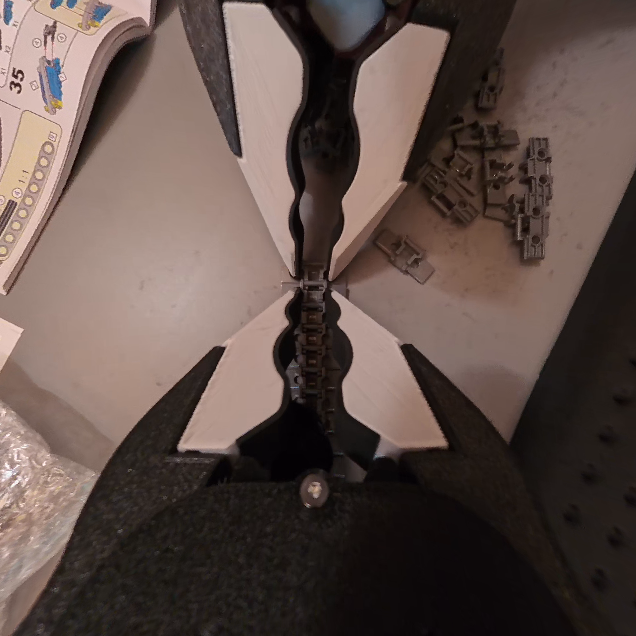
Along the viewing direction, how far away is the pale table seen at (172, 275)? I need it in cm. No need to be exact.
16 cm, roughly.
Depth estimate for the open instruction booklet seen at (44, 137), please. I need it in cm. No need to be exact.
Estimated at 15 cm.
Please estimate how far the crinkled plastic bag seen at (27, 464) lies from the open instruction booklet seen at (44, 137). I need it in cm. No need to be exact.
approx 18 cm
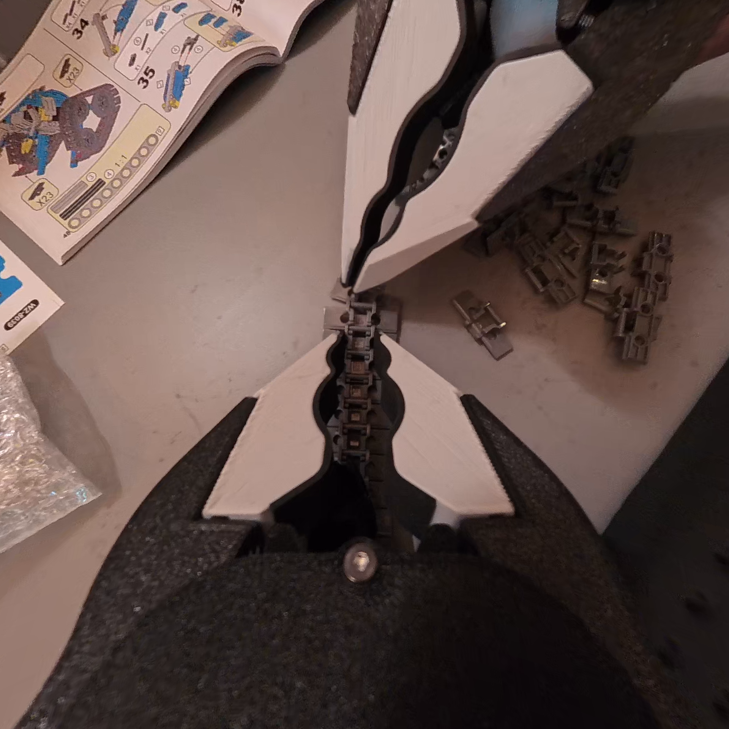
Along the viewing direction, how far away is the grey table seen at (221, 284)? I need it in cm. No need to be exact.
17 cm, roughly.
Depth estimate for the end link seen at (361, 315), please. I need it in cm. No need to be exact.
Estimated at 16 cm.
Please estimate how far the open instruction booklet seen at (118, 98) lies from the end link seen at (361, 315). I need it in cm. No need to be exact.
approx 20 cm
